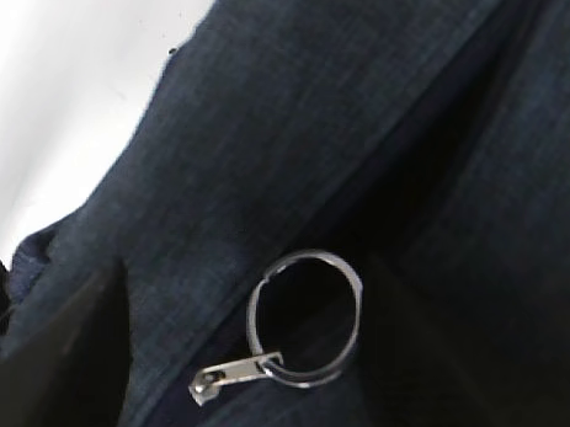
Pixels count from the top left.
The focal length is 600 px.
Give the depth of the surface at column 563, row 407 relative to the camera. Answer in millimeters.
Approx. 76 mm.
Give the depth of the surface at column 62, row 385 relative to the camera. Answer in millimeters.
Approx. 80 mm.
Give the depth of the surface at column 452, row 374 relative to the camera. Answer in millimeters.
Approx. 82 mm.
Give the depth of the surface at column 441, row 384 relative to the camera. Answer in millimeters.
Approx. 82 mm.
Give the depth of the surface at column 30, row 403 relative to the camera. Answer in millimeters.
Approx. 73 mm.
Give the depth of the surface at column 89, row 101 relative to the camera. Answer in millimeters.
Approx. 470 mm.
